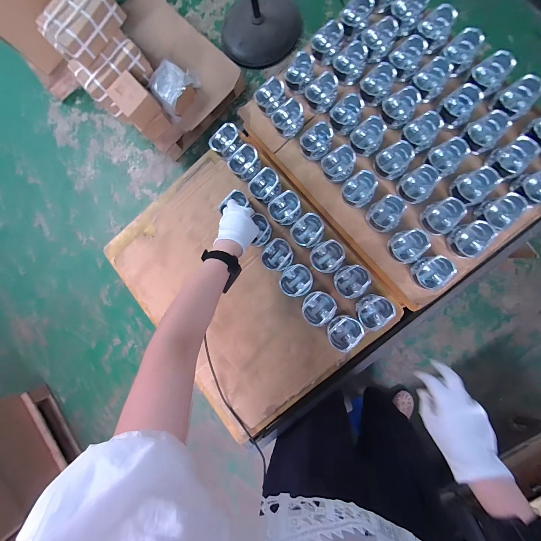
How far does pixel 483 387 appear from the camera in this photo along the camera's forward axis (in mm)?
1090

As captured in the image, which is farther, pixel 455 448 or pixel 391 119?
pixel 391 119

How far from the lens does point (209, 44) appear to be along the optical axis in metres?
1.27

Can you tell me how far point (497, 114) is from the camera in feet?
1.66

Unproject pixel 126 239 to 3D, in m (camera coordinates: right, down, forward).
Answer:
(-0.402, -0.087, 0.686)

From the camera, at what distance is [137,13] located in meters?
1.36

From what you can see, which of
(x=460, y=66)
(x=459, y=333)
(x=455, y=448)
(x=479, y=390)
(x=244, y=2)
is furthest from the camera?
(x=244, y=2)

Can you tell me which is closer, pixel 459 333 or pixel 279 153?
pixel 279 153

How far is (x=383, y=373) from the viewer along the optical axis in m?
1.22

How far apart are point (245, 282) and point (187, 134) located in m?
1.15

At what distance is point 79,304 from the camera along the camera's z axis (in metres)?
1.42

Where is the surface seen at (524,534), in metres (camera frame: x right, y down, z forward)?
(0.293, 0.304, 0.283)

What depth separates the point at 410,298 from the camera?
55.6 cm

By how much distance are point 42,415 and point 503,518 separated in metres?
1.94

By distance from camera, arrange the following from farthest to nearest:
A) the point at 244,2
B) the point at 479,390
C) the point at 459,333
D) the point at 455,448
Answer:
1. the point at 244,2
2. the point at 459,333
3. the point at 479,390
4. the point at 455,448

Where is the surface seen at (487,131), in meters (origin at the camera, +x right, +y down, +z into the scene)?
(0.468, -0.301, 0.531)

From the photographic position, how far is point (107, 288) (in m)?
1.46

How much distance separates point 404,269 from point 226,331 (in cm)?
45.6

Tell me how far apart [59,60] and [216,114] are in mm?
952

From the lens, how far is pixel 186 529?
0.17 meters

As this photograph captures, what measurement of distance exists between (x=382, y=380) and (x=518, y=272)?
80.0cm

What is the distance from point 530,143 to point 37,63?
2176 millimetres

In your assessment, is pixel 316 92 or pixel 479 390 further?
pixel 479 390
